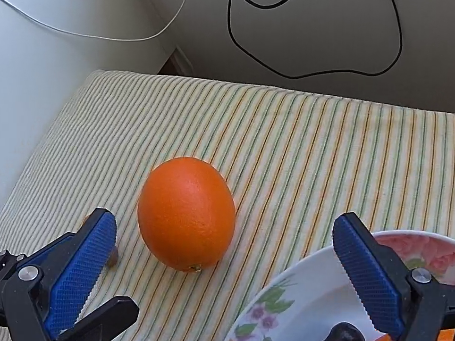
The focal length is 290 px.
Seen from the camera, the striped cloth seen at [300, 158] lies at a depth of 21.1cm.
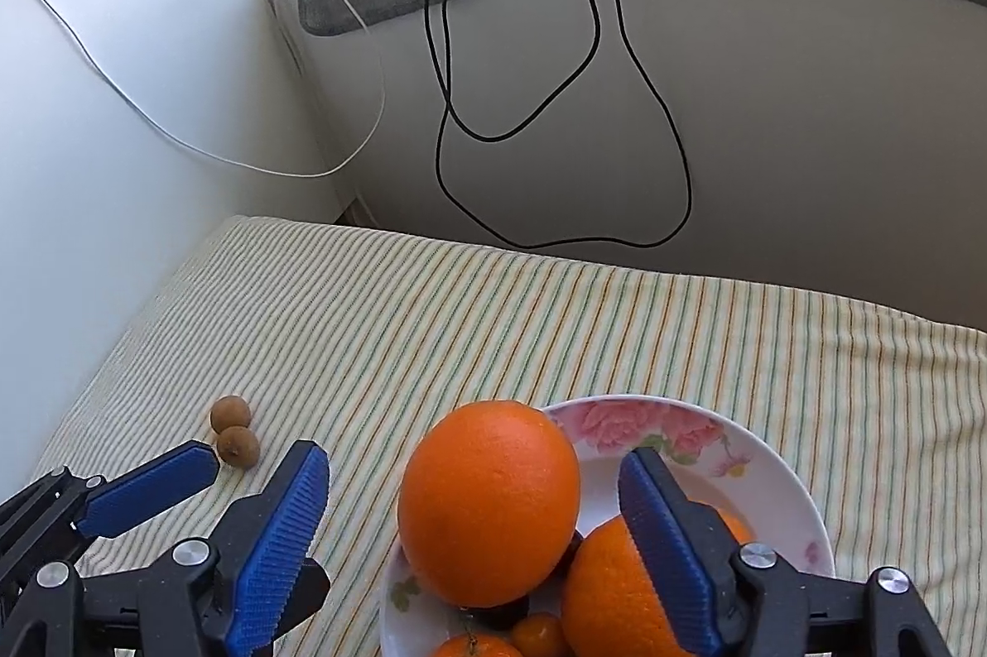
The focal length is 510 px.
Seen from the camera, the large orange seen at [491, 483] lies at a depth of 15.2cm.
